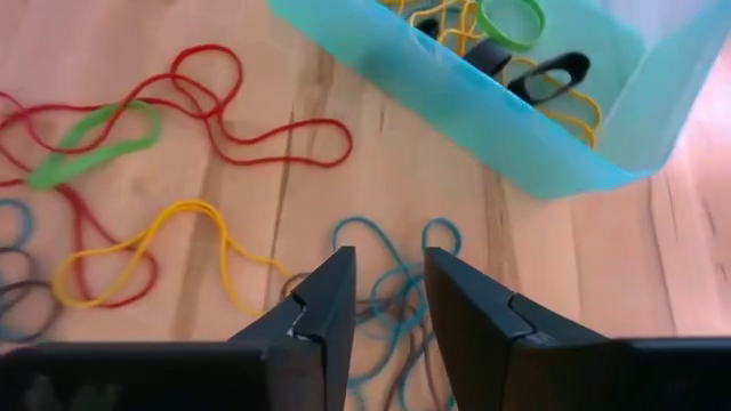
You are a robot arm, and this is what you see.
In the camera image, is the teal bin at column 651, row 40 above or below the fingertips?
Above.
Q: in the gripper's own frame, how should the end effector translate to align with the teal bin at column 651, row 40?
202 millimeters to the right / 73 millimeters up.
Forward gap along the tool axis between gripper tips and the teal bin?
201 millimeters.
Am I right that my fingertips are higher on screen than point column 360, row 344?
Yes.
